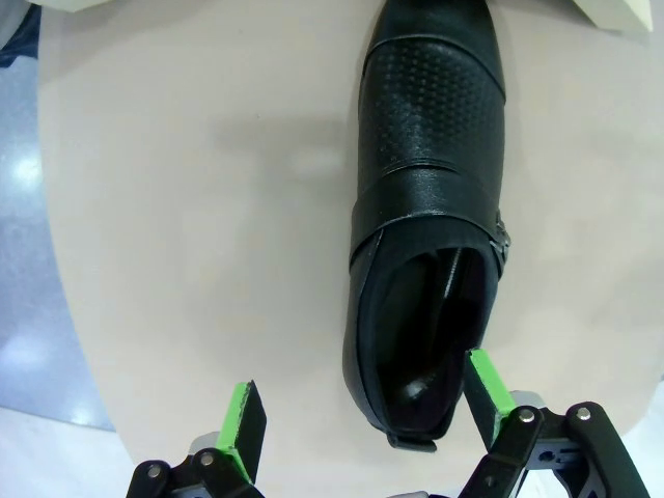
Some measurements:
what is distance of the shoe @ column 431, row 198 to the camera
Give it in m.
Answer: Roughly 0.148 meters
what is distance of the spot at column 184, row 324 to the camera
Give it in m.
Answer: Roughly 0.254 meters
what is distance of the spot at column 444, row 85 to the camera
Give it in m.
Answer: Roughly 0.165 meters
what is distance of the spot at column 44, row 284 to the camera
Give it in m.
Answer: Roughly 1.128 meters
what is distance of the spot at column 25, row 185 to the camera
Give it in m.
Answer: Roughly 0.992 meters
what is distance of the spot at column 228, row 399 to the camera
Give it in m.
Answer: Roughly 0.280 meters
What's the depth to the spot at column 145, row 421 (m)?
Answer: Roughly 0.288 meters
